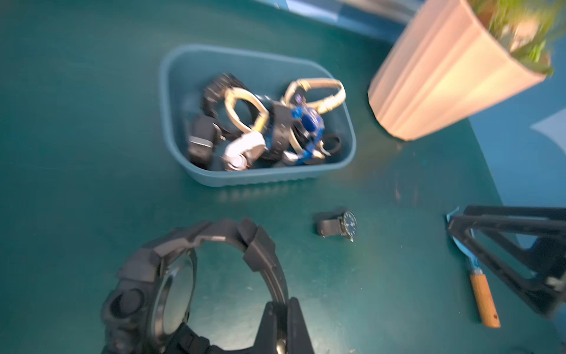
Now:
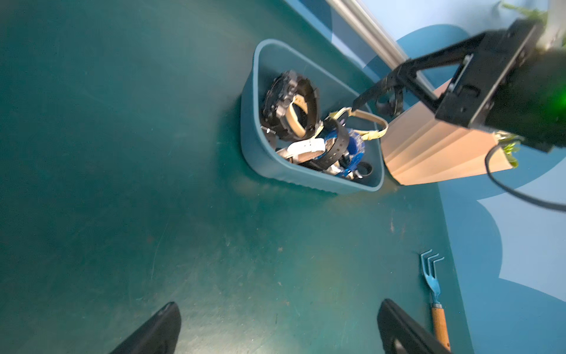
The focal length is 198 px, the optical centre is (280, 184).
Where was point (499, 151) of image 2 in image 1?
[513, 64]
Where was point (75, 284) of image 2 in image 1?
[52, 324]
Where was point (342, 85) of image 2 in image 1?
[288, 61]
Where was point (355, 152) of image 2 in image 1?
[314, 129]
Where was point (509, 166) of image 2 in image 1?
[537, 79]
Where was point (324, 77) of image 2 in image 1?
[260, 59]
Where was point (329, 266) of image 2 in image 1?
[311, 256]
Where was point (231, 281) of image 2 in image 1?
[196, 294]
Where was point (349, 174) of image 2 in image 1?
[315, 155]
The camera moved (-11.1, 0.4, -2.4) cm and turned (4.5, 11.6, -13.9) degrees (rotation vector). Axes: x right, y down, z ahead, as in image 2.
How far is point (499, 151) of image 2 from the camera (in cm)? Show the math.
Same point in image 1: (513, 64)
Lens distortion: small, but non-square pixels can throw off triangulation
Depth by eye: about 32.7 cm
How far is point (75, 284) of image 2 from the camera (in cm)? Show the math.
Same point in image 1: (52, 324)
Lens distortion: small, but non-square pixels can throw off triangulation
Depth by eye: about 14.9 cm
